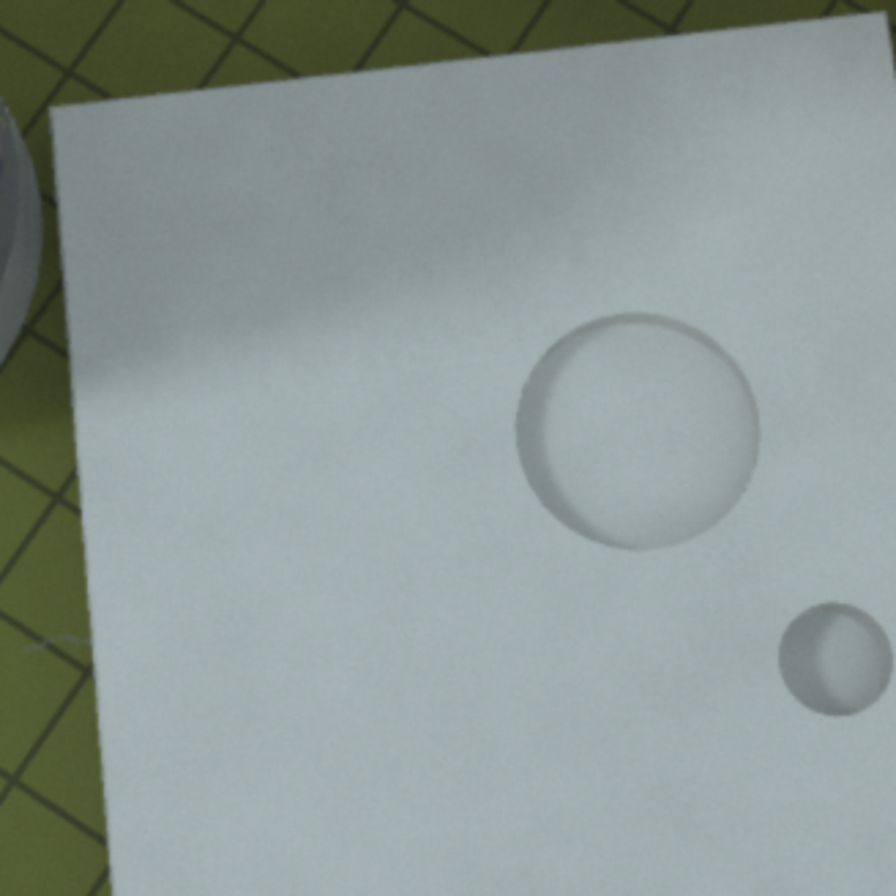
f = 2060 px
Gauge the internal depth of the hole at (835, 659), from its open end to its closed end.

0.7 centimeters

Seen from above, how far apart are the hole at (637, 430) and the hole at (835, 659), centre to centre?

3.7 centimeters

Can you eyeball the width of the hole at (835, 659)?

1.4 centimeters

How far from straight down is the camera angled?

13 degrees

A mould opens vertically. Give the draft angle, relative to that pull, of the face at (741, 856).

90 degrees

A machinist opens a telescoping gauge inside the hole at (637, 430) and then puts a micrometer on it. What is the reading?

3.1 centimeters

